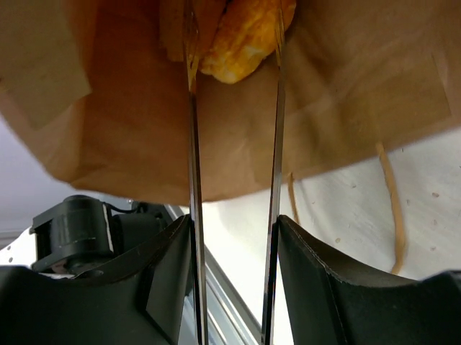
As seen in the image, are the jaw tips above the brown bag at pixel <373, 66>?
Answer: No
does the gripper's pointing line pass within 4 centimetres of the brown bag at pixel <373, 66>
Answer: No
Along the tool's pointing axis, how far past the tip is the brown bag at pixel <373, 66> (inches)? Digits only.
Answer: 3.6
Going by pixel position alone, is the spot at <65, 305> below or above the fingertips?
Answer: Below
